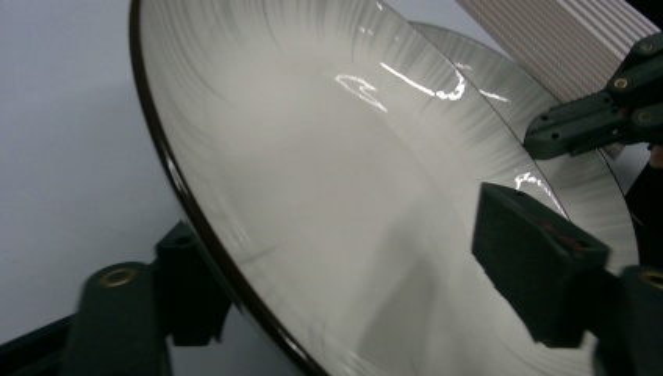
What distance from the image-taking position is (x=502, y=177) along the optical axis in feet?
0.638

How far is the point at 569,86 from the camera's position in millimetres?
295

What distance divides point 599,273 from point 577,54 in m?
0.356

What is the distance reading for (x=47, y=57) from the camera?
0.517 feet

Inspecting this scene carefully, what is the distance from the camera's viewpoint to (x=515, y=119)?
20.9cm

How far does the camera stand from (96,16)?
0.580ft

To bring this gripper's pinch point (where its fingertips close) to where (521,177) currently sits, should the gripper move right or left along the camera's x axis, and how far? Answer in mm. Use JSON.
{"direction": "right", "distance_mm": 99}

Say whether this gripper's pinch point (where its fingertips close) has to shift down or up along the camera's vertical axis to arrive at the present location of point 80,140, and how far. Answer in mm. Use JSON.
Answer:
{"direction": "up", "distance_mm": 28}

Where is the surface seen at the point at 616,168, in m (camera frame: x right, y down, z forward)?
(0.218, -0.015, 0.257)

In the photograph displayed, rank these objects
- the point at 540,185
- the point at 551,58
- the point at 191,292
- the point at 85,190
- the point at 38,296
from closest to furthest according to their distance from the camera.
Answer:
the point at 191,292 < the point at 38,296 < the point at 85,190 < the point at 540,185 < the point at 551,58

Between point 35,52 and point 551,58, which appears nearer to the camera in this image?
point 35,52

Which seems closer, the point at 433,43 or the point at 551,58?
the point at 433,43

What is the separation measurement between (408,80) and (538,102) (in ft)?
0.270

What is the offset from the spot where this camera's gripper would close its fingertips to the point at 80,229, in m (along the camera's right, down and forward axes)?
(-0.105, 0.008, 0.014)

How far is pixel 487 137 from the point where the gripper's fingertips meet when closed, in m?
0.125

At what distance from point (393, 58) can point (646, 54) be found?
12.0 cm

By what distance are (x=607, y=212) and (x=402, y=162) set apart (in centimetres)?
11.3

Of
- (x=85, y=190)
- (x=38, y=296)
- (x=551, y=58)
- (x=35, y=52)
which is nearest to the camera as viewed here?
(x=38, y=296)

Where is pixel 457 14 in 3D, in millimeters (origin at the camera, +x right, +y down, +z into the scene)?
(109, -151, 293)

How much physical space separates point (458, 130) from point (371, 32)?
7.6cm

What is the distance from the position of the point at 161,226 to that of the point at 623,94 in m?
0.217

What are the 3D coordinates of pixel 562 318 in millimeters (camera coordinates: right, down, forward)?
(48, 27, 70)

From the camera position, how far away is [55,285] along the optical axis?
11.7 centimetres

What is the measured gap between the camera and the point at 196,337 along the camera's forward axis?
0.077 m

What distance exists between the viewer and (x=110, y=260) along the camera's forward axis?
0.126 meters

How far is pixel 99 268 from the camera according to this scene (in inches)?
4.86

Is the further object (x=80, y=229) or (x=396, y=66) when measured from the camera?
(x=396, y=66)
